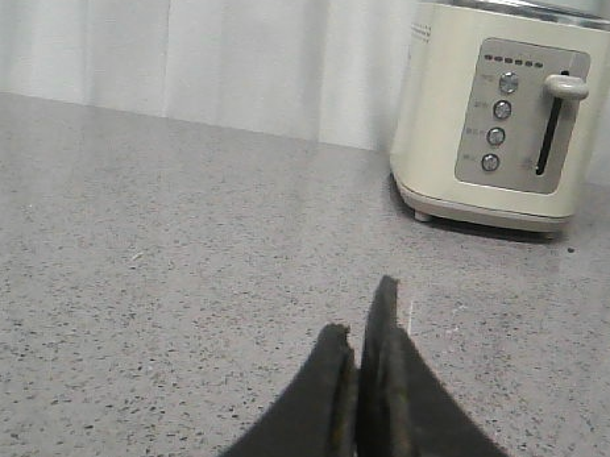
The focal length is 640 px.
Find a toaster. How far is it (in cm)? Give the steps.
Location: (507, 77)
Edges: (484, 223), (522, 1)
Apparent span = √((522 - 484)² + (223 - 1)²) = 225 px
Real span ≈ 16.7 cm
Depth = focal length × real span / apparent span = 640 × 16.7 / 225 = 47.5 cm
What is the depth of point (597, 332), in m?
0.389
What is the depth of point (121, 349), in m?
0.295
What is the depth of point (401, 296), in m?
0.390
